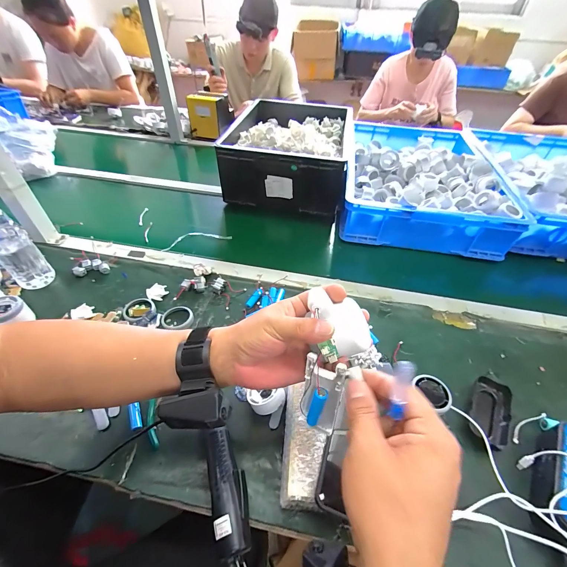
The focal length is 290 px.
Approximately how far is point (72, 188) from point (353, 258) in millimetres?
951

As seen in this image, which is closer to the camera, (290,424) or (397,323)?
(290,424)

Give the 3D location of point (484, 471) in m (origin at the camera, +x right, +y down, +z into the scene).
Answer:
(0.279, 0.260, 0.397)

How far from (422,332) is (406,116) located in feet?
3.906

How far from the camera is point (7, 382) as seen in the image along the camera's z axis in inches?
10.86

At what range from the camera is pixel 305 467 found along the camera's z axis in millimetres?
350

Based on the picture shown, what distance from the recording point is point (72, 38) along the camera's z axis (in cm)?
123.2

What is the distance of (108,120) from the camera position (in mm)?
1244

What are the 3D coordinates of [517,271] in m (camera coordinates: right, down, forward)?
(0.628, -0.033, 0.770)

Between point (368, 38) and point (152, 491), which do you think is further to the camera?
point (368, 38)

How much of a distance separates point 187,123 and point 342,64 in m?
1.716

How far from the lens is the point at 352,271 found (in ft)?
2.660

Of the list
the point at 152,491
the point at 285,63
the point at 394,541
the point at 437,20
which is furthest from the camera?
the point at 285,63

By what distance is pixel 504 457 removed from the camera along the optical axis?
416 mm

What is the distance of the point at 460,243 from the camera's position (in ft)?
2.302

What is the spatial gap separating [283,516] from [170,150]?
1257 mm

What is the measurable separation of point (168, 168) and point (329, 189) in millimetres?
807

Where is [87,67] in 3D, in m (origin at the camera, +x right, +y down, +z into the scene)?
(-0.934, -1.032, 1.368)

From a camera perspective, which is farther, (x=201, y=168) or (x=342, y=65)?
(x=342, y=65)

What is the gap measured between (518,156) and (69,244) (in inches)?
57.56

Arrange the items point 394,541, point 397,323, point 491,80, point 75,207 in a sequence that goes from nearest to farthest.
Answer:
1. point 394,541
2. point 397,323
3. point 75,207
4. point 491,80

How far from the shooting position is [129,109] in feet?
4.458

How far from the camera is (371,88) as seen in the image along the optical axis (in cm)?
146.8
